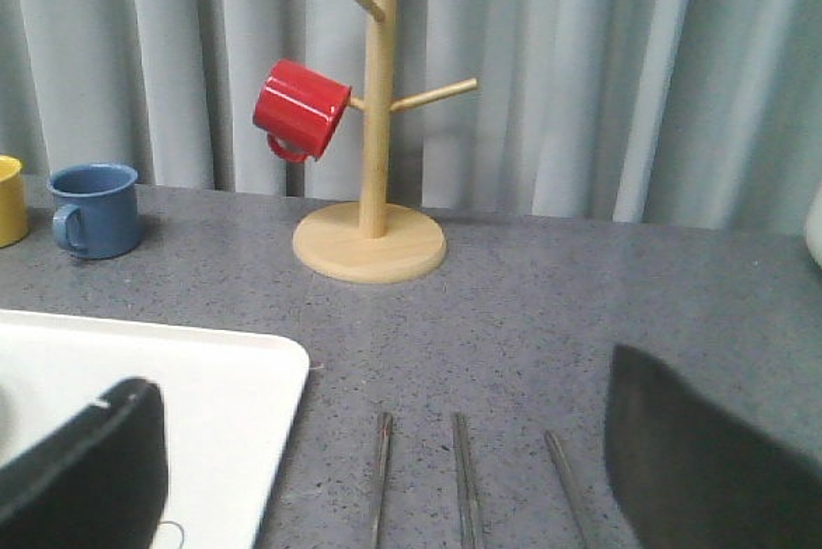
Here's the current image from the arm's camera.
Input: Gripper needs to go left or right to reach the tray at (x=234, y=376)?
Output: left
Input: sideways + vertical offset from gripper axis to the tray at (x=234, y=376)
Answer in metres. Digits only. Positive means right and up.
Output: [-0.105, -0.195]
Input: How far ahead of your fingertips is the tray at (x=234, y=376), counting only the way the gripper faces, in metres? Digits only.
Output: 0.321
